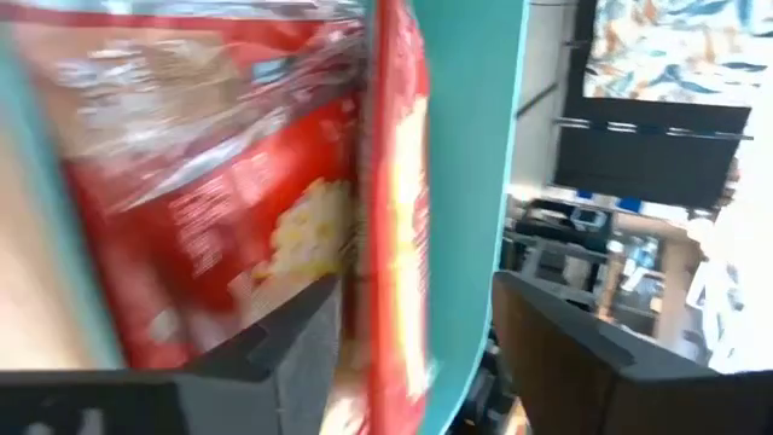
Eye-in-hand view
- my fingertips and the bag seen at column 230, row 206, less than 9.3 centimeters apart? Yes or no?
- Yes
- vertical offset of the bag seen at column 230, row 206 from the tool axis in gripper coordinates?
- Up: 2.1 centimeters
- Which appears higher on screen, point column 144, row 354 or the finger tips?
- The finger tips
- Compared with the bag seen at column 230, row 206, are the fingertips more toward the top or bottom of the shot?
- Bottom
